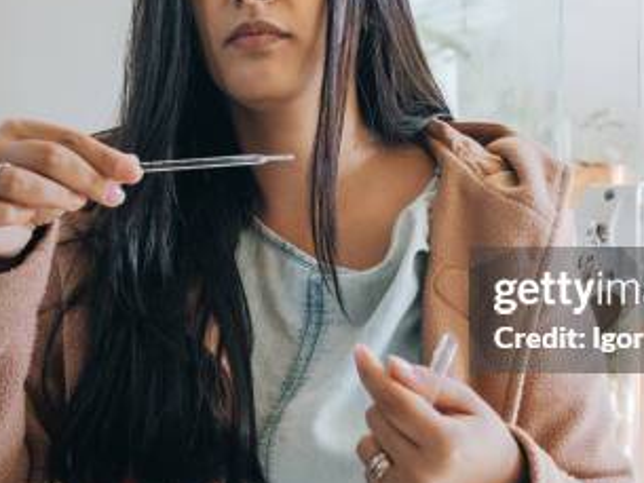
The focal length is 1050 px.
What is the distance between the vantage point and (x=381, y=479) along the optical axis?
554 millimetres

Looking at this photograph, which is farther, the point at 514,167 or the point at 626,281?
the point at 626,281

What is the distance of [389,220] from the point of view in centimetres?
79

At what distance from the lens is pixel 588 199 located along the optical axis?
132 cm

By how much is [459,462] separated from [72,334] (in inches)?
12.9

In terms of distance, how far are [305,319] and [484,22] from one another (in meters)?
0.82

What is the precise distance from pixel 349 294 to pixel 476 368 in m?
0.10

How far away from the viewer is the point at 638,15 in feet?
4.93

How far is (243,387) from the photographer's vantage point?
0.71 m

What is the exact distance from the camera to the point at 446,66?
57.0 inches

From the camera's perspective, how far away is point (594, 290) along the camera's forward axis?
45.5 inches

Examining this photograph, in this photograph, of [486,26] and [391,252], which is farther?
[486,26]

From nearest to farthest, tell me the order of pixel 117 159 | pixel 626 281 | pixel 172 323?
pixel 117 159 < pixel 172 323 < pixel 626 281

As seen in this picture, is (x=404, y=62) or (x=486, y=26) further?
(x=486, y=26)

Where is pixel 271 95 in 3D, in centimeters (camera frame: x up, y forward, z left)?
(10, 74, 4)

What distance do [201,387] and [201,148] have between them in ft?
0.65

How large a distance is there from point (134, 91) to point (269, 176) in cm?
12

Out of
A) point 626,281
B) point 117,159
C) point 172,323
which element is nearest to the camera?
point 117,159

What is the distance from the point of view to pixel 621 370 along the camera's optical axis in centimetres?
135

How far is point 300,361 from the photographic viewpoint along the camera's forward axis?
2.42 feet

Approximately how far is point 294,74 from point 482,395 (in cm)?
26

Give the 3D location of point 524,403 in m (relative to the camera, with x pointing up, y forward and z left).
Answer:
(-0.11, 0.72, -0.14)

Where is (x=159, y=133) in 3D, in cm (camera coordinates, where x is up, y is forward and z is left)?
(8, 77, 12)
